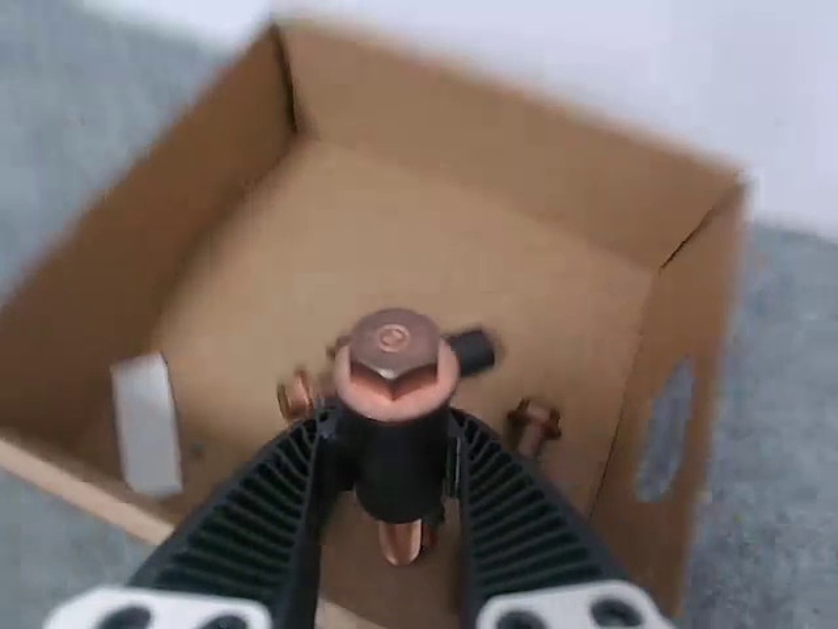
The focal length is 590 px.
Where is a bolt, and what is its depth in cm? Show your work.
Pixel: (394, 343)
Edges: (350, 353), (437, 353)
Size in pixels = 437 - 350 = 87 px
Real size ≈ 1.5 cm
Depth = focal length · real size / size in pixels = 590 · 1.5 / 87 = 10.2 cm
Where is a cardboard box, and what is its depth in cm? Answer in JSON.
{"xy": [347, 177], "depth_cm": 28.6}
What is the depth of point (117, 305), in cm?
21.0
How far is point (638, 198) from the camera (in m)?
0.25
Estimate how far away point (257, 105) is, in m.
0.25
